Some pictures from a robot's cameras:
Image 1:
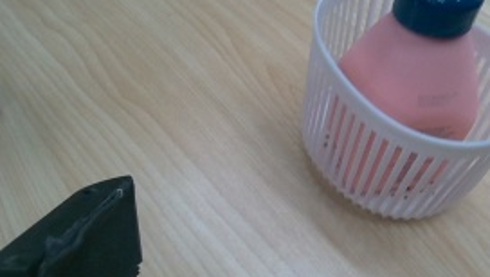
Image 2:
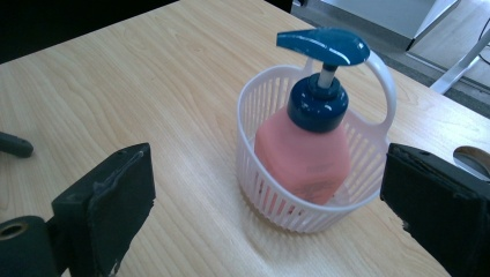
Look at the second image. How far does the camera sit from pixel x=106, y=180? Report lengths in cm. It's about 6.5cm away.
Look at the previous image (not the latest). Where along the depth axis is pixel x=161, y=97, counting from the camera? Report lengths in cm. 32.0cm, roughly.
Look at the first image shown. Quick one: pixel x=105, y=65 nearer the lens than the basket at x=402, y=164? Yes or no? no
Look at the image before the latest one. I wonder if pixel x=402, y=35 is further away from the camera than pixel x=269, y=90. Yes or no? no
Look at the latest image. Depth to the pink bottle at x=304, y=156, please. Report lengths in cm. I'd estimate 17.3cm.
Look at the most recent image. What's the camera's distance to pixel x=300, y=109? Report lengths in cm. Estimated at 15.7cm.
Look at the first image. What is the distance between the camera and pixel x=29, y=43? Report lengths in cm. Its depth is about 37.3cm.
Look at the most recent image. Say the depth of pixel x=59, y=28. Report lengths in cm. The camera is 93.4cm from pixel x=59, y=28.
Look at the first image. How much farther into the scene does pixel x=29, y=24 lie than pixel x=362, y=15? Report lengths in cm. Around 12.9cm, I think.
